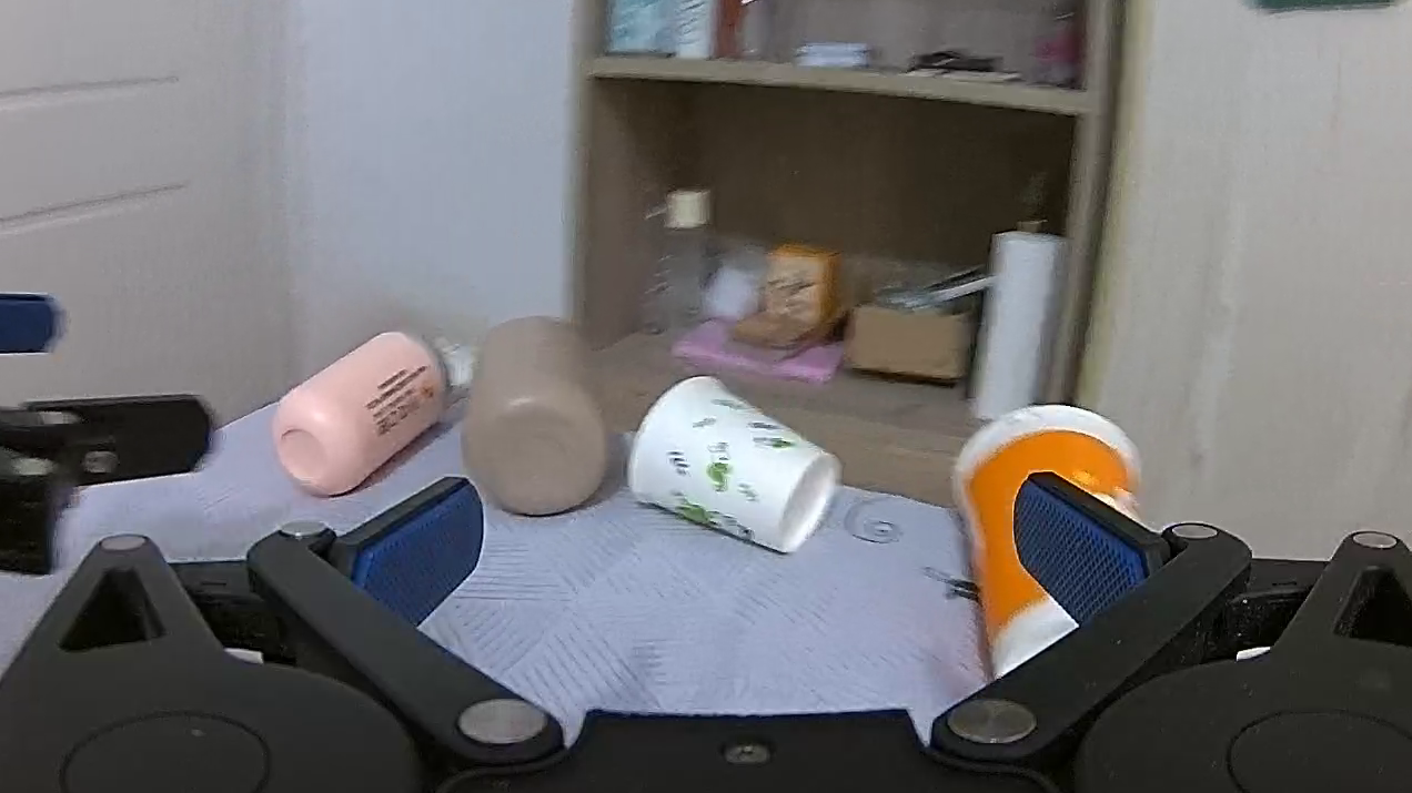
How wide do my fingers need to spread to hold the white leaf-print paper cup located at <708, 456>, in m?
0.060 meters
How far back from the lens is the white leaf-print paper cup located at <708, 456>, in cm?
37.7 centimeters
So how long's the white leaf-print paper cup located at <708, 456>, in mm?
98 millimeters
